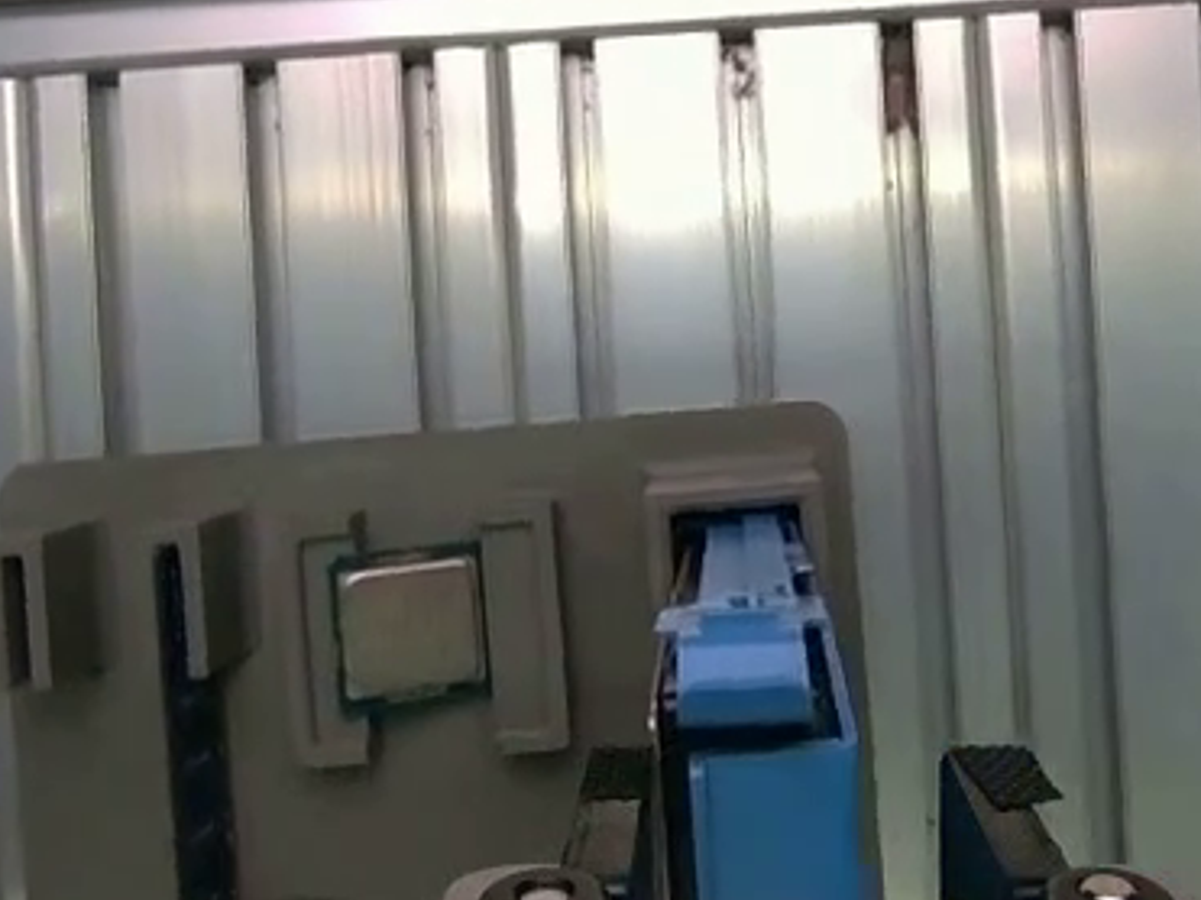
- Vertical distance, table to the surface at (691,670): 161 millimeters.
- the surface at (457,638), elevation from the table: 18 millimeters.
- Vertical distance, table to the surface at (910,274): 0 millimeters.
